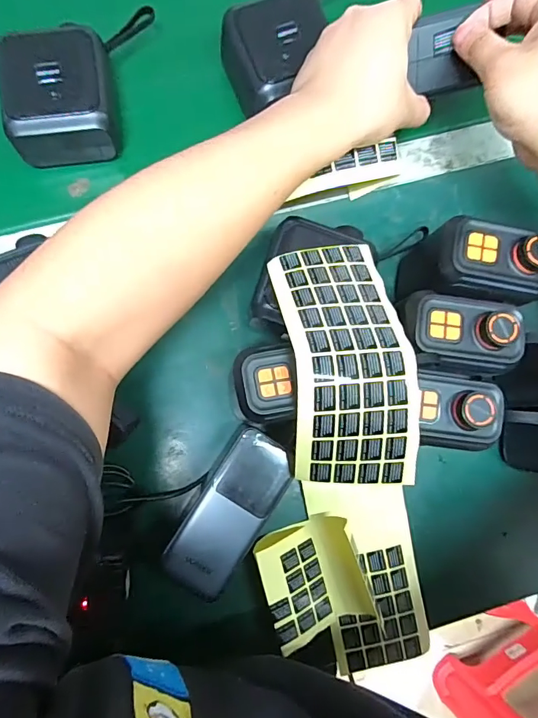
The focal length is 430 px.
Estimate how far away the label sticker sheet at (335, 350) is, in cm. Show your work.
Edges: (332, 246), (365, 485)
Actual size: about 17.3 cm
Apparent size = sqrt((365 - 332)^2 + (485 - 246)^2) = 241 px
Depth = focal length * actual size / apparent size = 430 * 17.3 / 241 = 30.9 cm
